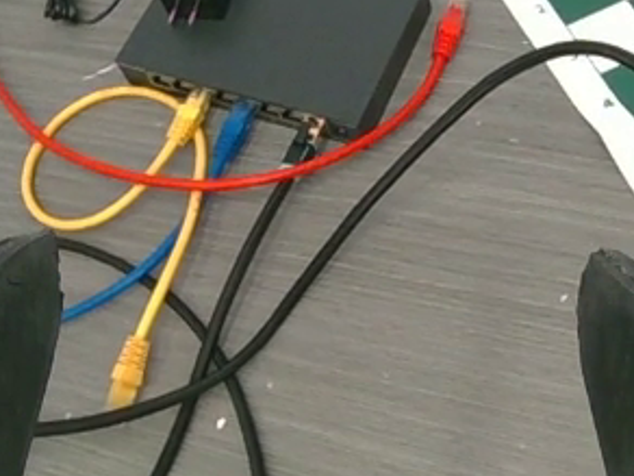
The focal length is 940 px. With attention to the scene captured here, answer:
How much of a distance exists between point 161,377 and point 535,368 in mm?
183

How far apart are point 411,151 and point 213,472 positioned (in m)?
0.184

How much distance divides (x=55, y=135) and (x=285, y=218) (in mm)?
162

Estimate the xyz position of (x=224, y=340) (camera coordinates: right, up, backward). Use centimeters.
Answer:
(-4.6, -5.0, -47.9)

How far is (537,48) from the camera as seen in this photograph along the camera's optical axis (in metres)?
0.511

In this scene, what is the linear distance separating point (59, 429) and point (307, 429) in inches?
4.82

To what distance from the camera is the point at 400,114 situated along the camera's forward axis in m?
0.500

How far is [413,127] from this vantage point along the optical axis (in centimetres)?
50.8

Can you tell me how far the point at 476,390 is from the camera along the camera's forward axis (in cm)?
43.8

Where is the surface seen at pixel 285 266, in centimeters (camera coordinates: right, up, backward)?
(-1.6, -1.4, -48.9)

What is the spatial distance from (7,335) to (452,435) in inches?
12.92

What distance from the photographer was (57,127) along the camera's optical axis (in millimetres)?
564

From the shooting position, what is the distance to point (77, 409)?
480mm

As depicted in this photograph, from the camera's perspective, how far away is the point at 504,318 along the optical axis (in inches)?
17.72

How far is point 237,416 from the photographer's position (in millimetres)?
454

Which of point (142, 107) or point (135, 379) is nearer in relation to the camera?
point (135, 379)

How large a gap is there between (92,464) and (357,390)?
0.439ft

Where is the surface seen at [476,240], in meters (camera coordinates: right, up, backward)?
(0.080, 0.000, -0.471)

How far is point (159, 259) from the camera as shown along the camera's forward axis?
49.9 cm
